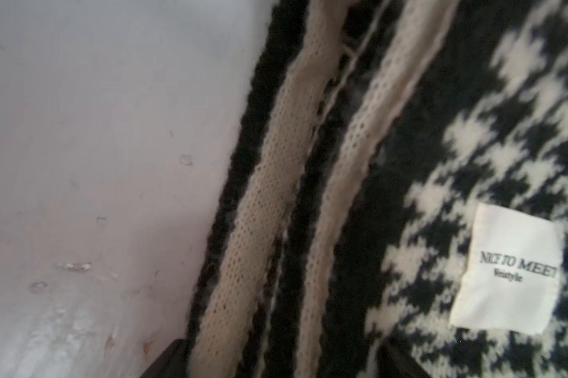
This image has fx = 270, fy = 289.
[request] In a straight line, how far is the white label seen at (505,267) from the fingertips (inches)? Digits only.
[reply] 3.3
